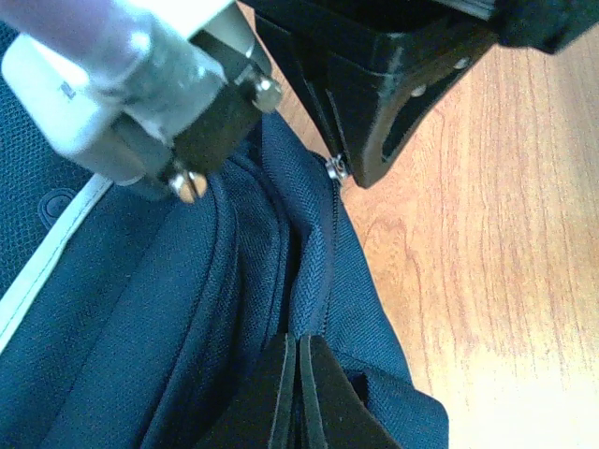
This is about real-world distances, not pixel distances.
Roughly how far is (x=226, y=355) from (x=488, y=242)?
145 millimetres

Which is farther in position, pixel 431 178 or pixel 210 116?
pixel 431 178

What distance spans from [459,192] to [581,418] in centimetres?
11.6

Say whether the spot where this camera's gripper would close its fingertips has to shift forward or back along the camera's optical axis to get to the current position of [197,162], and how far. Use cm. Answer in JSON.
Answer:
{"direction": "back", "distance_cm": 3.5}

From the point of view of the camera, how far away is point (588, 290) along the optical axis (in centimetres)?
17.3

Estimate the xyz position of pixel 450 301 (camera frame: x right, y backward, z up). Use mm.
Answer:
(76, -180, -37)

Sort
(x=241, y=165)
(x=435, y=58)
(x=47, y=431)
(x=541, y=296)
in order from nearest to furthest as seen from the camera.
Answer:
(x=435, y=58) < (x=47, y=431) < (x=241, y=165) < (x=541, y=296)

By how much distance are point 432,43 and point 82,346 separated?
13.4cm

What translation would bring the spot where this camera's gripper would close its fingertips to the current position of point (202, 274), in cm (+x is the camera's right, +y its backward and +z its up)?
(-3.1, -2.5, 1.9)

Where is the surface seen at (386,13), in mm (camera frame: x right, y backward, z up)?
(21, -85, 50)

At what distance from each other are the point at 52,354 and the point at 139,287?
33 millimetres

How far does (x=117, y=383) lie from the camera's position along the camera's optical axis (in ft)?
0.363

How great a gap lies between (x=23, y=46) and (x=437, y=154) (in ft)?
0.669

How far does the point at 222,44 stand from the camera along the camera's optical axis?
5.7cm

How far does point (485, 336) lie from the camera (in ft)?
0.561

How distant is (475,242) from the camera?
0.191 metres

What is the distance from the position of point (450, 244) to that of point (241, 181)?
0.118m

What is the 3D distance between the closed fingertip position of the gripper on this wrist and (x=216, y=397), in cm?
4.3

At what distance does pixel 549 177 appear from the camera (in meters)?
0.201

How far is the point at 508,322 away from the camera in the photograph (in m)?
0.172

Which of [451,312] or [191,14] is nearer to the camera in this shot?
[191,14]

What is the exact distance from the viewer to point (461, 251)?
0.624 feet

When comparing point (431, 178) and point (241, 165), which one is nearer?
point (241, 165)

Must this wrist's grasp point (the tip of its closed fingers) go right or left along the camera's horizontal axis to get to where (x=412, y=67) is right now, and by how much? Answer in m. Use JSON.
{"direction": "right", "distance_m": 0.027}

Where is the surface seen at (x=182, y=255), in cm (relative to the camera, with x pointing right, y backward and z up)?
(-3.8, -12.3, -1.0)

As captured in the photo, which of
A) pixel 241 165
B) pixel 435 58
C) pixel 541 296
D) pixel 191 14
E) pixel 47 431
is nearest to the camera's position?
pixel 191 14

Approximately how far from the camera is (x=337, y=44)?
0.292 ft
